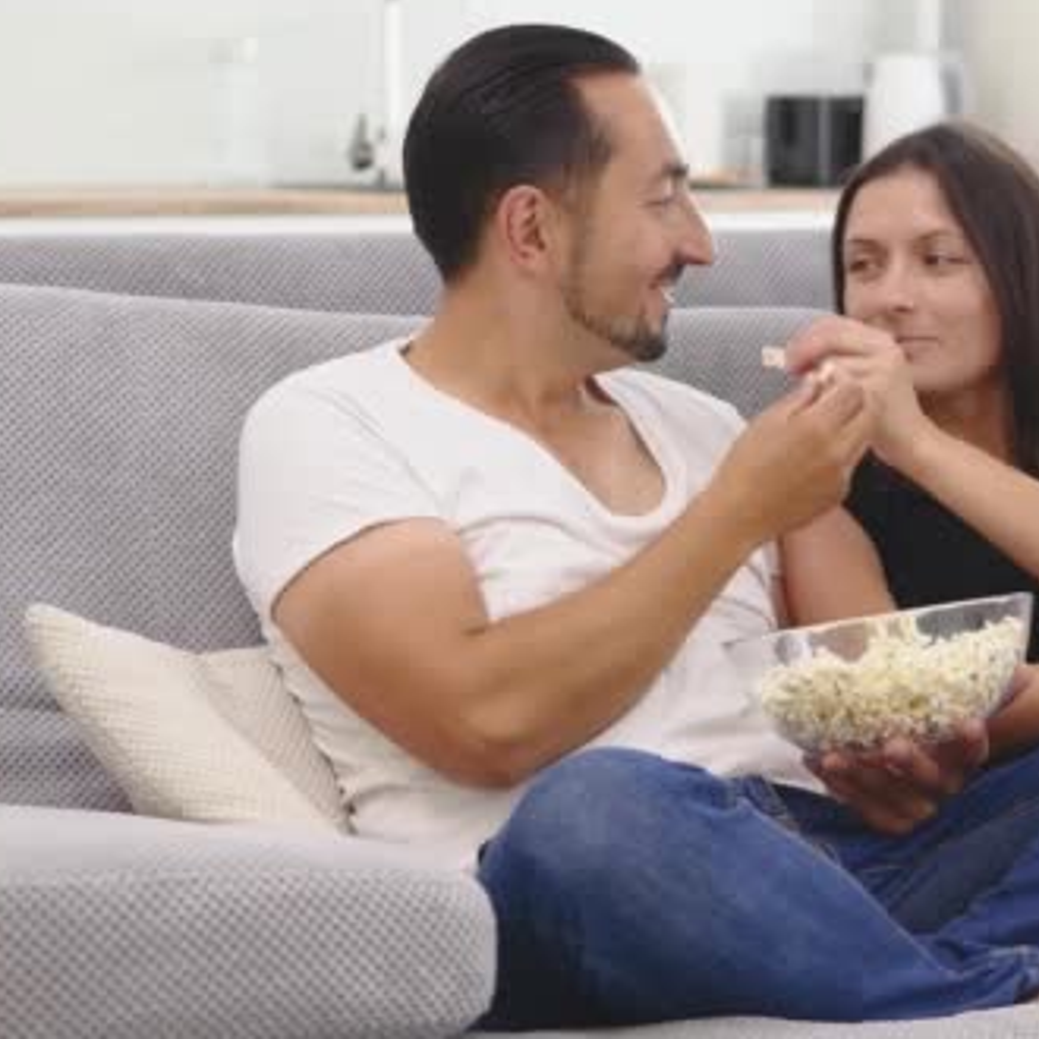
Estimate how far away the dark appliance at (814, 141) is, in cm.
591.0
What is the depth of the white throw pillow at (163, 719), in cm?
197.3
